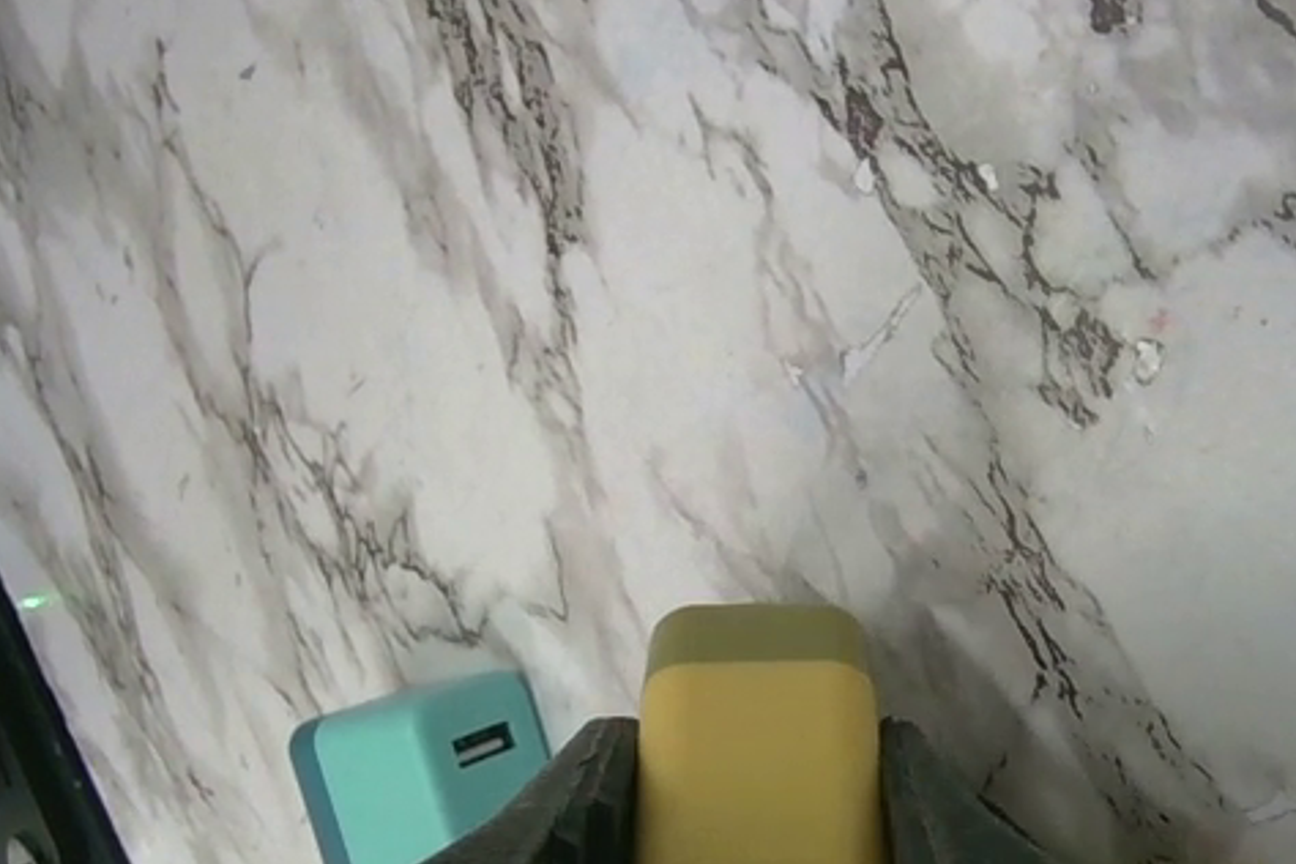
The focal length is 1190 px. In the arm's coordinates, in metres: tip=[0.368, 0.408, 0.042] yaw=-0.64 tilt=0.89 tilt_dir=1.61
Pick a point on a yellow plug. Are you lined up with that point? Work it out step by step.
Yellow plug: pixel (761, 838)
Going straight down, the gripper lands at: (869, 697)
Gap right in the image ≈ 0.017 m (measured in the arm's xy plane; from this camera angle, the point appears left of the landing spot)
Gap up in the image ≈ -0.001 m
Image right, in the arm's axes = (cos(yaw), sin(yaw)) = (cos(-0.64), sin(-0.64)) = (0.802, -0.597)
Image up, in the arm's axes = (-sin(yaw), cos(yaw)) = (0.597, 0.802)
Move = gap right × image right + gap up × image up = 0.017 × (0.802, -0.597) + (-0.001) × (0.597, 0.802) = (0.013, -0.011) m
Goal = tip + move = (0.368, 0.408) + (0.013, -0.011) = (0.381, 0.397) m
Distance to move = √(0.013² + (-0.011)²) = 0.017 m
Lined up (within 0.02 m)? 0.017 < 0.02, so yes
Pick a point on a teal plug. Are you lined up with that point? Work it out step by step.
Teal plug: pixel (416, 761)
Going straight down, the gripper lands at: (869, 697)
Gap right in the image ≈ -0.076 m
Gap up in the image ≈ -0.020 m
Image right, in the arm's axes = (cos(yaw), sin(yaw)) = (cos(-0.64), sin(-0.64)) = (0.802, -0.597)
Image up, in the arm's axes = (-sin(yaw), cos(yaw)) = (0.597, 0.802)
Move = gap right × image right + gap up × image up = -0.076 × (0.802, -0.597) + (-0.020) × (0.597, 0.802) = (-0.073, 0.029) m
Goal = tip + move = (0.368, 0.408) + (-0.073, 0.029) = (0.295, 0.437) m
Distance to move = √((-0.073)² + 0.029²) = 0.079 m
Lined up (within 0.02 m)? 0.079 ≥ 0.02, so no
